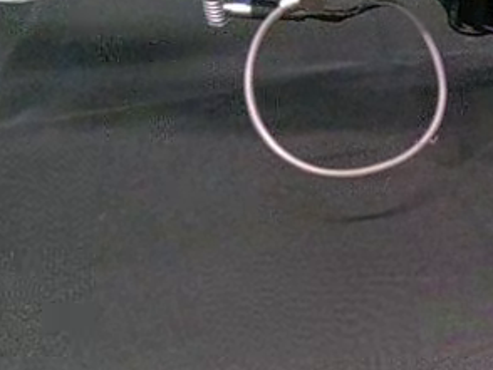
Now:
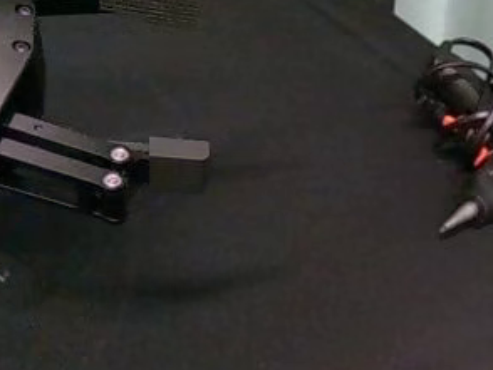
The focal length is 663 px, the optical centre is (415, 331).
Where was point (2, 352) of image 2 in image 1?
[437, 193]
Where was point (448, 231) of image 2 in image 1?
out of view
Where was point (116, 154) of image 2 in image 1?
out of view
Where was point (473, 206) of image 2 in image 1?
out of view
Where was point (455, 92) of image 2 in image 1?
out of view
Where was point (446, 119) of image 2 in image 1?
out of view
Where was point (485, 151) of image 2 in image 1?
out of view
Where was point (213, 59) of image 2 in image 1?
out of view
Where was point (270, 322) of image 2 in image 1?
out of view
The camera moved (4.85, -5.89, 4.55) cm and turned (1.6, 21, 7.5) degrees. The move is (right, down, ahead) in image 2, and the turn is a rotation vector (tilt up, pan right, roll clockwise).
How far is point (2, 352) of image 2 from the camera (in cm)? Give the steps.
In image 1: (437, 193)
Lens distortion: too large to triangulate
Depth by eye ≈ 25.4 cm
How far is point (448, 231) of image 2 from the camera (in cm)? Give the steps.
In image 1: out of view, so can't triangulate
Depth by eye ≈ 35.1 cm
